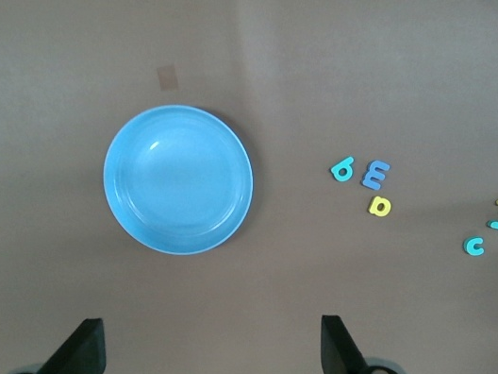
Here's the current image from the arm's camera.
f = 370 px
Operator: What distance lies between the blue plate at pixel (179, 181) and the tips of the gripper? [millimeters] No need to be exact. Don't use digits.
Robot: Three hundred forty-five millimetres
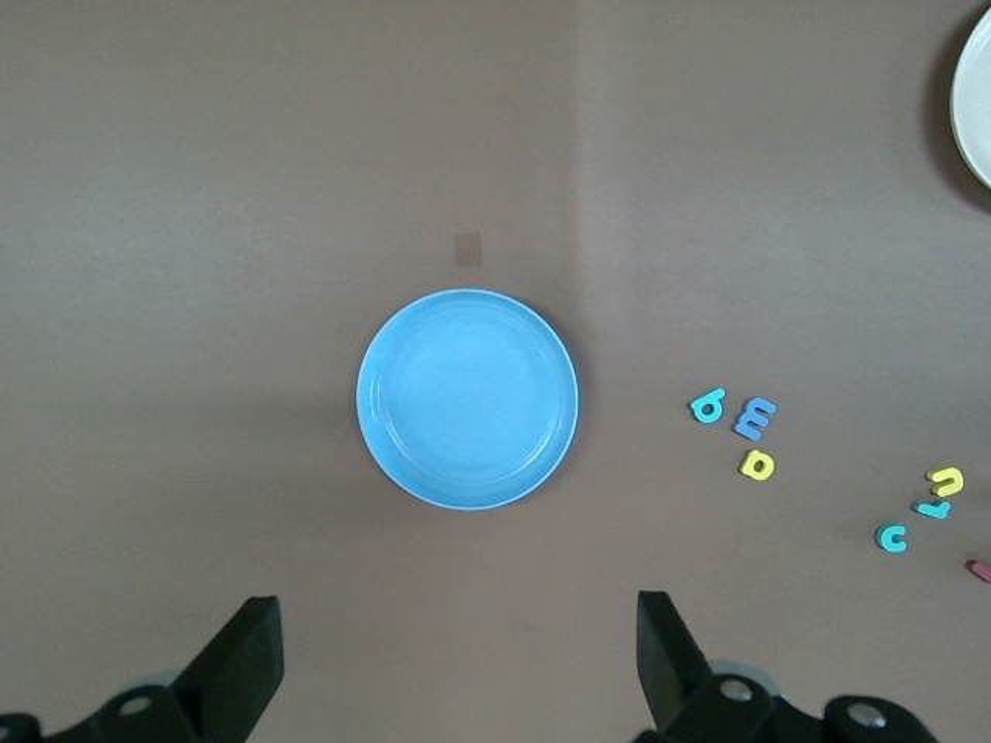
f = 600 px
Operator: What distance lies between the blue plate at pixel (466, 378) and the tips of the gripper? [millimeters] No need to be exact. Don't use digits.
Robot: Three hundred ninety millimetres
